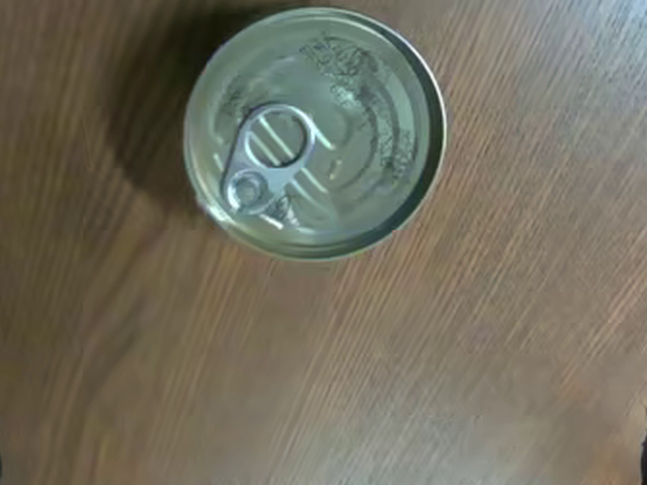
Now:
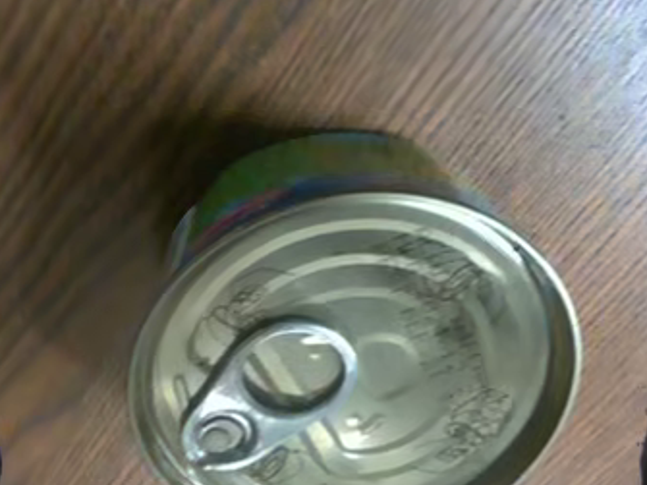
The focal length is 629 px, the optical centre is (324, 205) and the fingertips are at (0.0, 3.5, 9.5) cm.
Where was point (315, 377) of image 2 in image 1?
[292, 140]
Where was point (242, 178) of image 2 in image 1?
[225, 38]
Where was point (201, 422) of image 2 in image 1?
[233, 183]
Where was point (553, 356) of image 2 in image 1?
[428, 100]
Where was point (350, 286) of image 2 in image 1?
[295, 77]
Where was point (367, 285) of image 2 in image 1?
[304, 74]
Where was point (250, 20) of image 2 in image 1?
out of view
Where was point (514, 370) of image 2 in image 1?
[408, 113]
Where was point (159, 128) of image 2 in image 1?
[174, 27]
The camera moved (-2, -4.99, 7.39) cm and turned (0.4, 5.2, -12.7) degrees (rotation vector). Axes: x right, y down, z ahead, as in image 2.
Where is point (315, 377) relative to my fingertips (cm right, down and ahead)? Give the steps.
In image 1: (292, 140)
Lens distortion: small
Corrected for the turn = (292, 140) rotated by (-0.4, -5.2, 12.7) degrees = (250, 132)
Parallax in y = 132 - 377 = -245 px
Pixels from centre = 132 - 205 = -73 px
Depth = (focal length * move down - pixels from centre * move ahead) / parallax = (629 * (-4.99) - (-73) * 7.39) / (-245) = (-3138.71 - (-539.47)) / (-245) = -2599.24 / (-245) = 10.6 cm
Right of the camera = (x - centre x) * depth / focal length = (315 - 324) * 10.6 / 629 = -0.2 cm
Down from the camera = (y - centre y) * depth / focal length = (377 - 205) * 10.6 / 629 = 2.9 cm
From the fingertips = (right, down, depth) - fingertips = (-0.2, 2.9, 10.6) - (0.0, 3.5, 9.5) = (-0.2, -0.6, 1.1) cm
Between the fingers? maybe
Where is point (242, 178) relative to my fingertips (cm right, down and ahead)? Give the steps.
In image 1: (225, 38)
Lens distortion: small
Corrected for the turn = (225, 38) rotated by (-0.4, -5.2, 12.7) degrees = (206, 16)
Parallax in y = 16 - 178 = -162 px
Pixels from centre = 16 - 205 = -189 px
Depth = (focal length * move down - pixels from centre * move ahead) / parallax = (629 * (-4.99) - (-189) * 7.39) / (-162) = (-3138.71 - (-1396.71)) / (-162) = -1742 / (-162) = 10.8 cm
Right of the camera = (x - centre x) * depth / focal length = (242 - 324) * 10.8 / 629 = -1.4 cm
Down from the camera = (y - centre y) * depth / focal length = (178 - 205) * 10.8 / 629 = -0.5 cm
From the fingertips = (right, down, depth) - fingertips = (-1.4, -0.5, 10.8) - (0.0, 3.5, 9.5) = (-1.4, -4.0, 1.3) cm
Between the fingers? no
